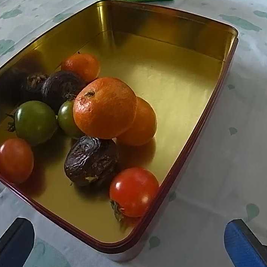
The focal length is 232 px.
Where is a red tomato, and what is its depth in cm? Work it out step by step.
Pixel: (134, 191)
Edges: (117, 218), (144, 169)
Size in the image = √((144 − 117)² + (218 − 169)²) = 56 px
Real size ≈ 3.5 cm
Depth = focal length × real size ÷ size in the image = 232 × 3.5 ÷ 56 = 14.5 cm
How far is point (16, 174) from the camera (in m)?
0.15
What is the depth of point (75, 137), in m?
0.17
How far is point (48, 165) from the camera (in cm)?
17.8
